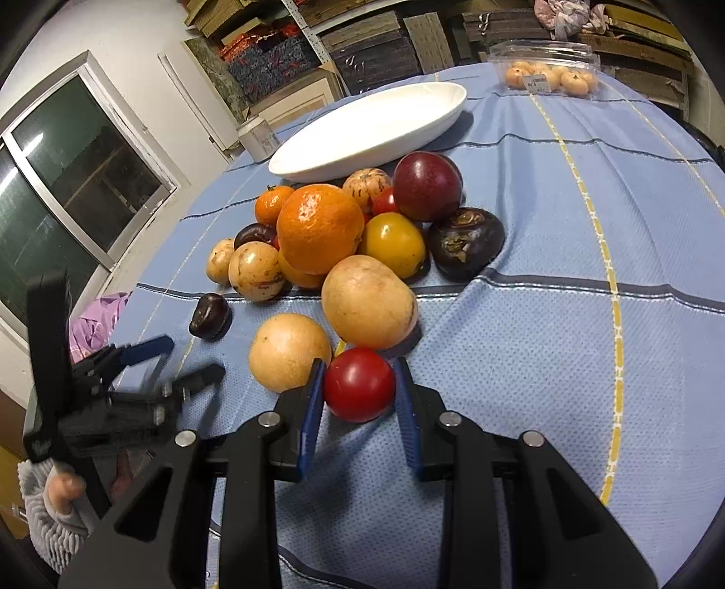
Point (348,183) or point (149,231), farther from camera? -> point (149,231)
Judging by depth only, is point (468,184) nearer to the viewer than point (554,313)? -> no
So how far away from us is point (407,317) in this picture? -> 11.5 cm
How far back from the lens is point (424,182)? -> 13.1 cm
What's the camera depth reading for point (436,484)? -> 9.1 cm
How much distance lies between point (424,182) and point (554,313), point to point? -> 9.2 cm
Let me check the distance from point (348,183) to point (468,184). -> 9.1 cm
